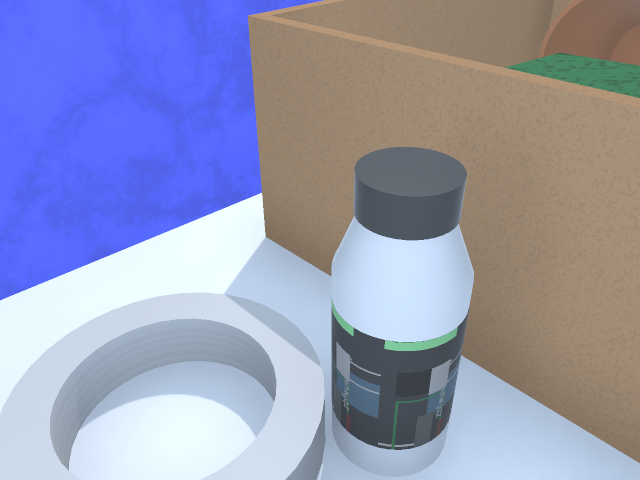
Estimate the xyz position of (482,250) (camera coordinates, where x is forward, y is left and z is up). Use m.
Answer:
(0.207, -0.061, -0.004)

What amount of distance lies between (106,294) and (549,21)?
0.389m

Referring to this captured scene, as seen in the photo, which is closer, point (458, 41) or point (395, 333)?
point (395, 333)

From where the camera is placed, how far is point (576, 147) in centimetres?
16.6

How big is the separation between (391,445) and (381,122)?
4.70 inches

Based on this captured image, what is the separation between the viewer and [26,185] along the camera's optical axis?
0.570 metres

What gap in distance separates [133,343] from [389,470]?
110 mm

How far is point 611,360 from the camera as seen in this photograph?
18.6 cm

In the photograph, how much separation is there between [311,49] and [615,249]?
0.139 m

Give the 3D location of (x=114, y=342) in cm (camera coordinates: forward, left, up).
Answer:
(21.6, 8.0, -4.0)

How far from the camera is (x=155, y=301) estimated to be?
0.767ft

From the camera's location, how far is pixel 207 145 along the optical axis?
2.297 feet

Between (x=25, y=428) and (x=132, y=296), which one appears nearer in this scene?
(x=25, y=428)

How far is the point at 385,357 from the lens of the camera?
0.160 meters

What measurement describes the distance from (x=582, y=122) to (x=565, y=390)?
101 mm

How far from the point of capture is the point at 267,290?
0.910 feet

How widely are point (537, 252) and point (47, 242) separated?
1.846 feet

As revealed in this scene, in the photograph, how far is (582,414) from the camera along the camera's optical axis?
0.204 metres

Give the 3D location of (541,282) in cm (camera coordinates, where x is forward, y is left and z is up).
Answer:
(19.4, -7.7, -1.5)

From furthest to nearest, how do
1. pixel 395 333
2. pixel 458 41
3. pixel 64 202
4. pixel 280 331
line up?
pixel 64 202 → pixel 458 41 → pixel 280 331 → pixel 395 333

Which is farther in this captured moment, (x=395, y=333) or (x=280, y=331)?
(x=280, y=331)

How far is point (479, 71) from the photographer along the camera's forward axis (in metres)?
0.179

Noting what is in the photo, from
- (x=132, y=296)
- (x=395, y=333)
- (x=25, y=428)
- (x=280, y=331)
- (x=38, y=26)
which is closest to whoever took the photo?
(x=395, y=333)
